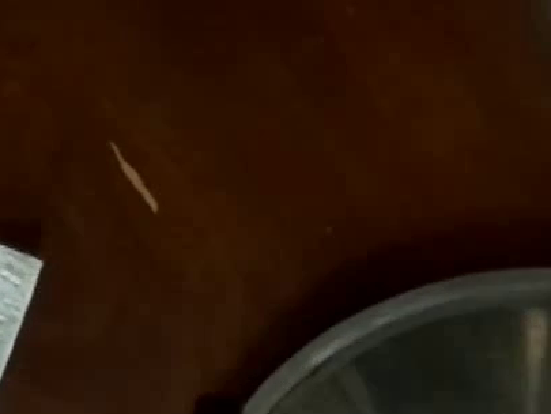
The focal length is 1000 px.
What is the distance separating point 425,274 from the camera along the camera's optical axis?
0.270 metres

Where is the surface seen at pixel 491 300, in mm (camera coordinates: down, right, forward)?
(25, 59, 266)

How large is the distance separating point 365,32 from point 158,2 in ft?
0.169

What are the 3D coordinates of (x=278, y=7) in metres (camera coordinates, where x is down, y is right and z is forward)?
(-0.049, 0.001, 0.254)

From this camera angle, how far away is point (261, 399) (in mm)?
269

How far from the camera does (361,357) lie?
269 mm

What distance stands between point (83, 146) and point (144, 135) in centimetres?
1.6

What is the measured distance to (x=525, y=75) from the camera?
260mm

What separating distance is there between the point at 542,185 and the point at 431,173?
30 mm

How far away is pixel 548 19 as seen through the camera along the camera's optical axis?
25.7 centimetres

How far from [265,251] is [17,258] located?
0.064 metres

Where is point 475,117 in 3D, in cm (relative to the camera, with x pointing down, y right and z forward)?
(-2.3, 5.2, 26.2)

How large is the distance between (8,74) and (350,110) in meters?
0.085

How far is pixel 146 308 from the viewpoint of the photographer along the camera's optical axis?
0.268 metres

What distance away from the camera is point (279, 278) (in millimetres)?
268

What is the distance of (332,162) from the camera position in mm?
263

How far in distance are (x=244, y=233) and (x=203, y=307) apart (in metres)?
0.023

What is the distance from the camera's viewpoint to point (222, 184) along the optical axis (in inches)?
10.33
